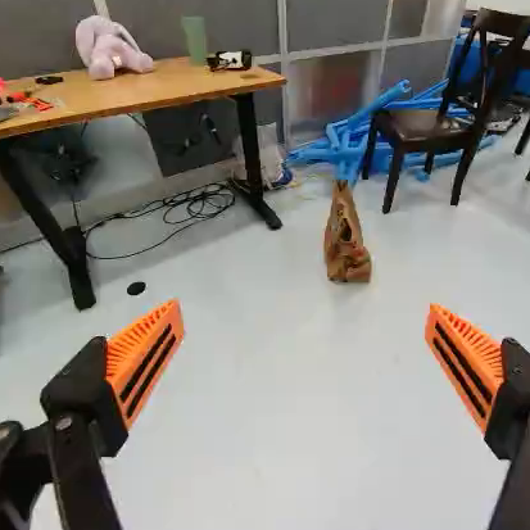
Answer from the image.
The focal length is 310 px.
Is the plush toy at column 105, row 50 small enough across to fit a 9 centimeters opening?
no
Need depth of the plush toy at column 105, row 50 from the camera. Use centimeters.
From the lens, the plush toy at column 105, row 50 is about 113.8 centimeters away.
